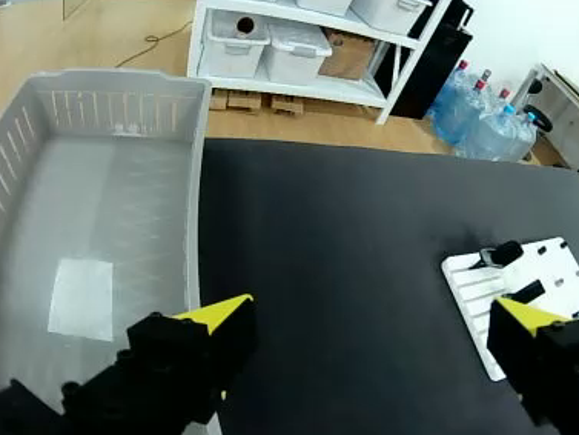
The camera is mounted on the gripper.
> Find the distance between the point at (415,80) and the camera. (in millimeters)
1735 mm
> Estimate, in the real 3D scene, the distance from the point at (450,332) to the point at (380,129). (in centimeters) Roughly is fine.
172 cm
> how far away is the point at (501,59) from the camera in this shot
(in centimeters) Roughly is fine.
185 cm
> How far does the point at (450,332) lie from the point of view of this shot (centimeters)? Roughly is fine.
29 cm
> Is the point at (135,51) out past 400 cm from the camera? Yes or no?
no
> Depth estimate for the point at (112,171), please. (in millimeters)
314 mm
